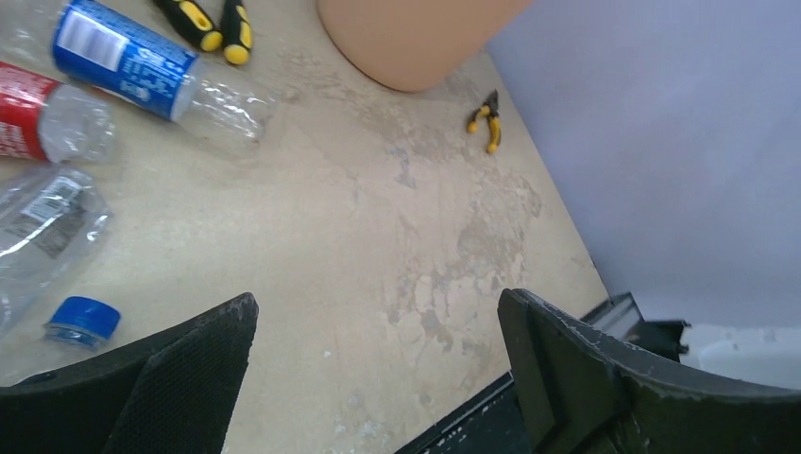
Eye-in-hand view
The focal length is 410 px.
Can you tell how far the large bottle located at (74, 35) is from the camera? Tell me briefly.
About 26.8cm from the camera.
To get my fingers lined up with the large bottle located at (74, 35), which way and how far do I move sideways? Tell me briefly.
Looks like 21.3cm to the left.
